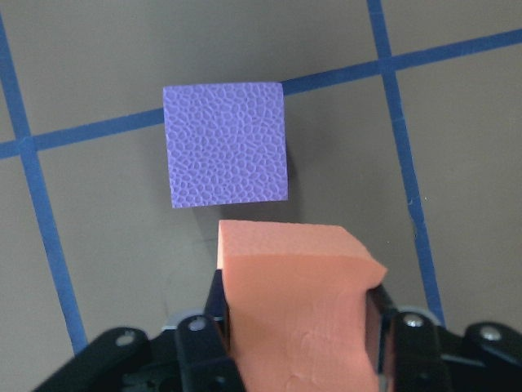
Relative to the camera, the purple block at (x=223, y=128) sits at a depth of 0.19 meters.
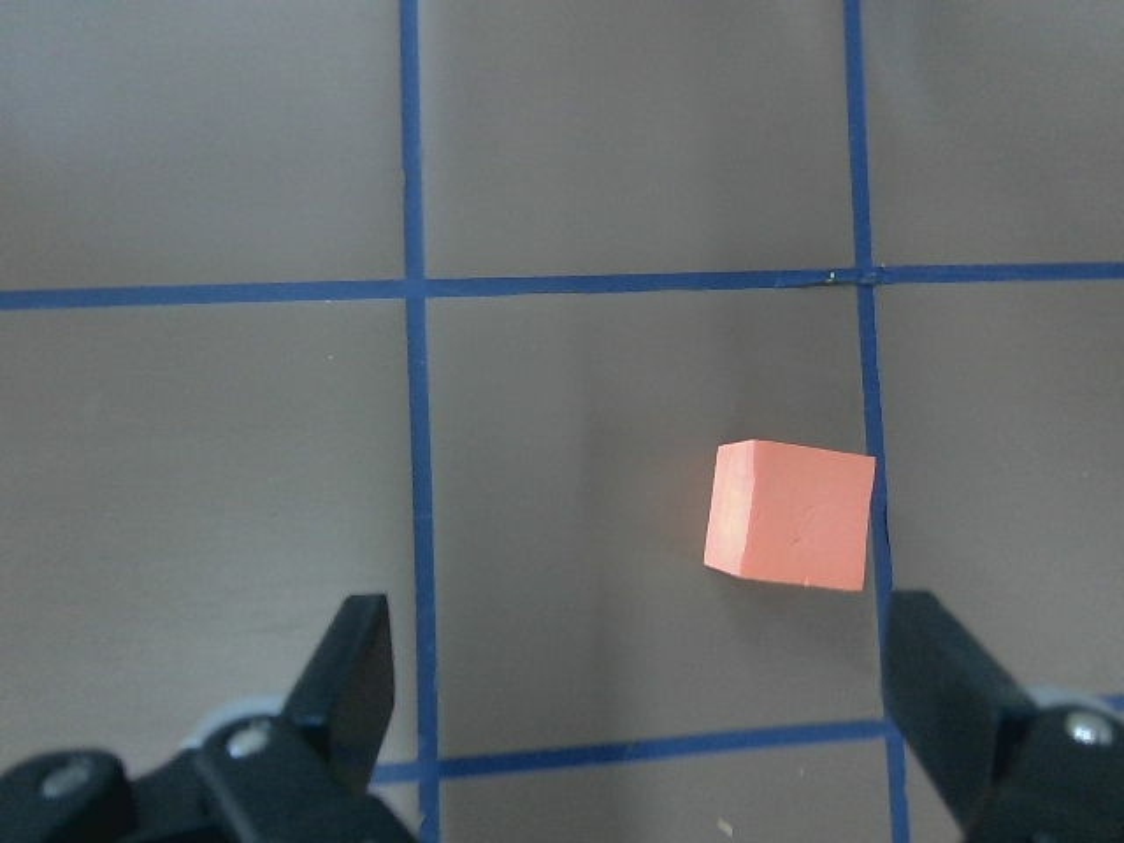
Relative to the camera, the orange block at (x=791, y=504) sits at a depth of 0.37 meters.
